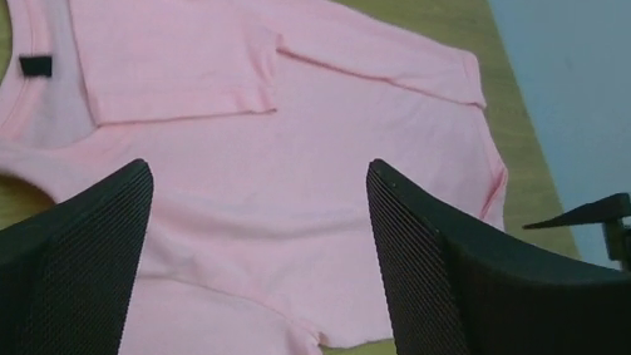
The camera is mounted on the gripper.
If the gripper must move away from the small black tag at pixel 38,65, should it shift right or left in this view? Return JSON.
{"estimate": "right"}
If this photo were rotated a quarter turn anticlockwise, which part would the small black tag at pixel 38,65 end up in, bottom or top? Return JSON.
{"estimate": "bottom"}
